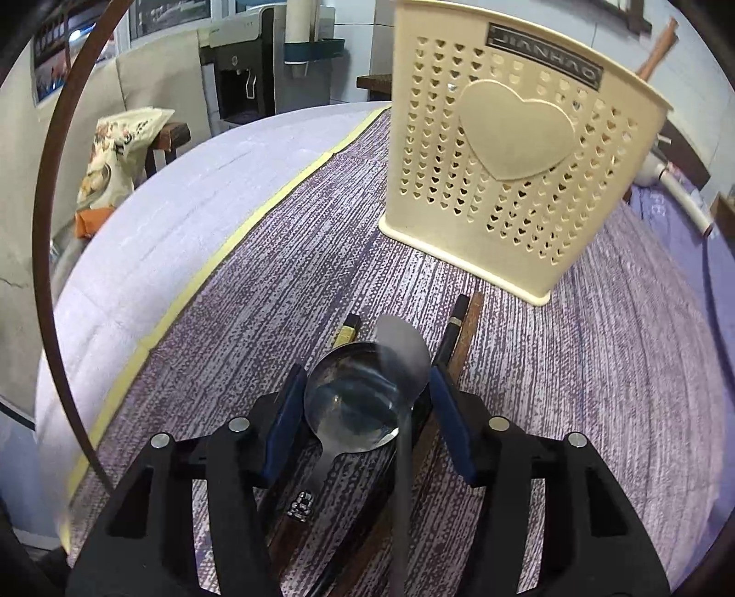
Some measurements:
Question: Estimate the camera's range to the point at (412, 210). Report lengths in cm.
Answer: 17.2

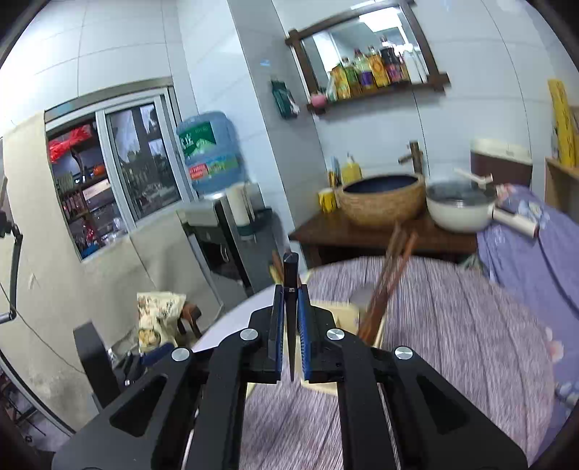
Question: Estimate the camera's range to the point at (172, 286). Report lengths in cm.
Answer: 107.7

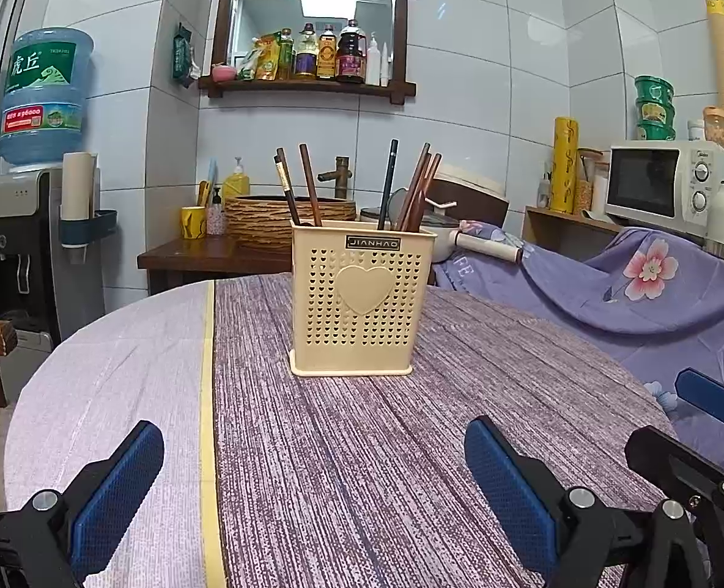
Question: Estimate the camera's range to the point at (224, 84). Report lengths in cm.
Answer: 109.8

